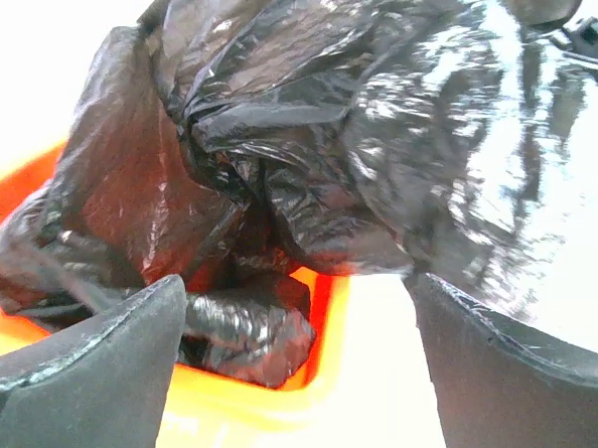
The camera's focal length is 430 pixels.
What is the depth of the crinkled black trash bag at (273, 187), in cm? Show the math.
Actual size: about 26.1 cm
Opposite edges: (43, 187), (597, 187)
Size in pixels = 597 - 43 = 554 px
Distance = focal length * actual size / size in pixels = 430 * 26.1 / 554 = 20.3 cm
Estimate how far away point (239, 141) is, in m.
0.238
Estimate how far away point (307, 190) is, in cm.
25.6
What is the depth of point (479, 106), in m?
0.187
